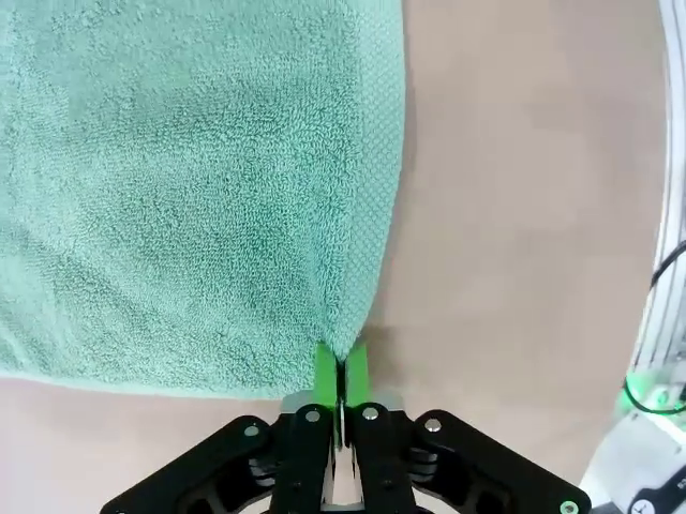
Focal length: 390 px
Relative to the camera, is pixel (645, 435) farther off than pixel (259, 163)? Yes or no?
yes
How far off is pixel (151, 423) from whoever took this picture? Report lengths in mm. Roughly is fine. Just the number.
166
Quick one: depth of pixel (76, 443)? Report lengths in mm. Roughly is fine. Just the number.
171
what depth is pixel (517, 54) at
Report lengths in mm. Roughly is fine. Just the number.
127
